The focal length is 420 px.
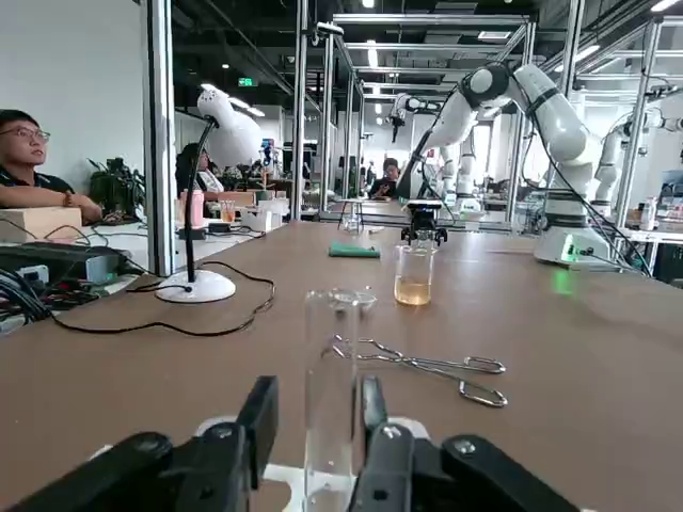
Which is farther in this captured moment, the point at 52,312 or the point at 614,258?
the point at 614,258

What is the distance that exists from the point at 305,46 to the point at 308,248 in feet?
4.103

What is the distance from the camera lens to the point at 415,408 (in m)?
0.408

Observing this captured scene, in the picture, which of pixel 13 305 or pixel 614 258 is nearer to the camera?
pixel 13 305

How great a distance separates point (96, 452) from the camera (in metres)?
0.320

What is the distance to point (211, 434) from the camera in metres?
0.106

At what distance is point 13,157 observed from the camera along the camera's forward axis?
1671mm

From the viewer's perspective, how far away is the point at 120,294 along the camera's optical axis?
0.728 meters

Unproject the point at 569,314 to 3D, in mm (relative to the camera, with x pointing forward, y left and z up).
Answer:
(741, -407, -94)

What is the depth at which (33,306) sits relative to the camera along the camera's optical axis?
59.5 cm

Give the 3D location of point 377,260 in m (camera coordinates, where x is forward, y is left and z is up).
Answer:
(1.142, -0.093, 0.003)

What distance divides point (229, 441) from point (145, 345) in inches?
18.87

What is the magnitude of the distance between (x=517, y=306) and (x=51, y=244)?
0.957 meters

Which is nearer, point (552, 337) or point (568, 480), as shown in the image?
point (568, 480)

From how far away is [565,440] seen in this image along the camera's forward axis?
366mm

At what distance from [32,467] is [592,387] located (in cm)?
53.8

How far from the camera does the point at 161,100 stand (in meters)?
0.785
